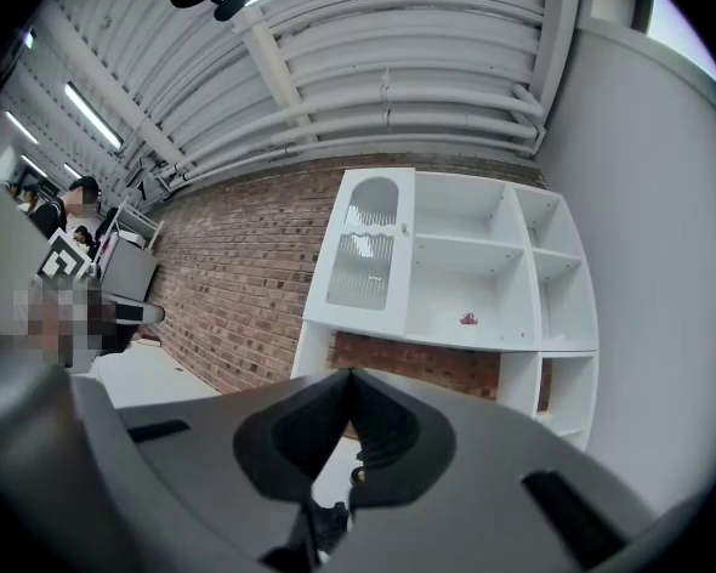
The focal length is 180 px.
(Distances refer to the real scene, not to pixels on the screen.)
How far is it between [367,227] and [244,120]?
6.489ft

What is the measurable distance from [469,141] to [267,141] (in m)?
1.54

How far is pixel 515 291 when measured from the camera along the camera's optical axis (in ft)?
1.76

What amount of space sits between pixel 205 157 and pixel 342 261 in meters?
2.14

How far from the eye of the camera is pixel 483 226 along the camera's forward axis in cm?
78.5

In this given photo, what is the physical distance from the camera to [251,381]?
2.724 ft

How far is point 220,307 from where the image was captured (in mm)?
1022

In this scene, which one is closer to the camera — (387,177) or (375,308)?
(375,308)

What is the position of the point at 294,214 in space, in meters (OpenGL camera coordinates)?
(-0.431, 0.488, -1.147)

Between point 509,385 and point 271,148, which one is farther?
point 271,148

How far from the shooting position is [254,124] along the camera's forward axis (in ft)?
3.26

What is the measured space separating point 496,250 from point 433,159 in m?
0.96

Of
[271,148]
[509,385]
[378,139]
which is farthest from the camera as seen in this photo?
[271,148]

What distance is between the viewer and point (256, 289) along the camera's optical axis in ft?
3.30

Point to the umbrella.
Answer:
(325, 523)

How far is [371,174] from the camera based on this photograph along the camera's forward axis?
684 millimetres

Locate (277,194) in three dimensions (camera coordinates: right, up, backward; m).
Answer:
(-0.630, 0.714, -1.263)

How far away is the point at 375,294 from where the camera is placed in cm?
52.2
